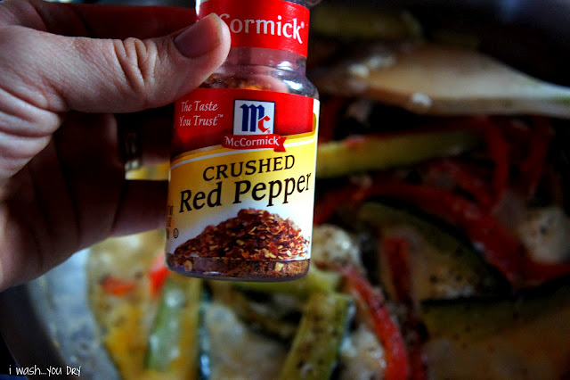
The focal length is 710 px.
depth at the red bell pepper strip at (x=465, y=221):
323 mm
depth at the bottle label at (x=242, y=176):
208 mm
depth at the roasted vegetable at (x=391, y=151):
330 mm
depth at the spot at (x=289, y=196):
211 mm
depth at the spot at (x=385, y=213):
332 mm
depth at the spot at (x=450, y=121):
345 mm
